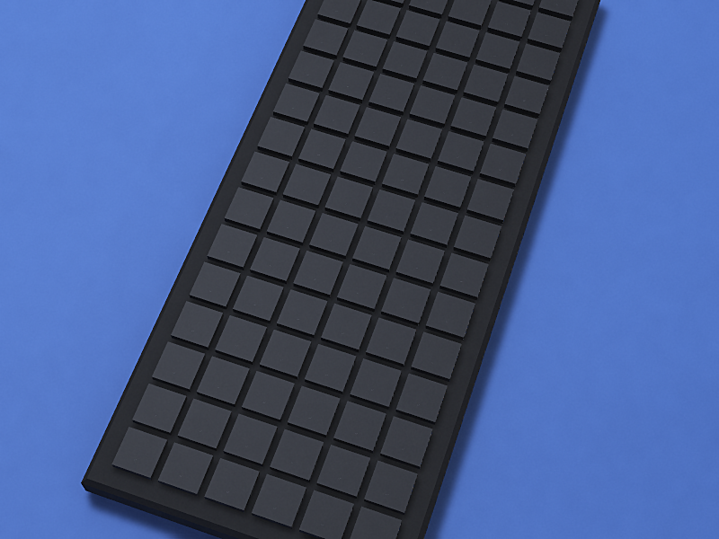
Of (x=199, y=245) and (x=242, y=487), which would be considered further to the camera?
(x=199, y=245)

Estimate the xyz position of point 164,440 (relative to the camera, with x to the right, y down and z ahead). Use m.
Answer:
(-0.075, 0.066, 0.476)

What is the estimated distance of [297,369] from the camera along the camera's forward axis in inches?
19.28

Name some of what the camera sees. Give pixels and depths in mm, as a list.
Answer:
- keyboard (348, 273): 509 mm

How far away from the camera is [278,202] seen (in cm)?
52.8

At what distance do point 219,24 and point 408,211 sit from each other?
142 mm

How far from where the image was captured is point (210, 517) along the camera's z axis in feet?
1.527

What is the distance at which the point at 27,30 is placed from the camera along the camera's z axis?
1.919ft

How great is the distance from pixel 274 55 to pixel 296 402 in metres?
0.181

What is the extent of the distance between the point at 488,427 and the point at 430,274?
66mm

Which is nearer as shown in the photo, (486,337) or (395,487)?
(395,487)

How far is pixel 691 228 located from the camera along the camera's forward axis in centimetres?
54.0

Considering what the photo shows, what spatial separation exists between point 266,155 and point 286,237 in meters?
0.041

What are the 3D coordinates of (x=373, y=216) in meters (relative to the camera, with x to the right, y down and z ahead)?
(0.006, -0.022, 0.521)

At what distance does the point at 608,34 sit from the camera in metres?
0.587

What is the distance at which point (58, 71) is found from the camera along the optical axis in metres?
0.575

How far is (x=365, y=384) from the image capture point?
48.7 cm

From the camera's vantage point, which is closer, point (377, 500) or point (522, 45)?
point (377, 500)
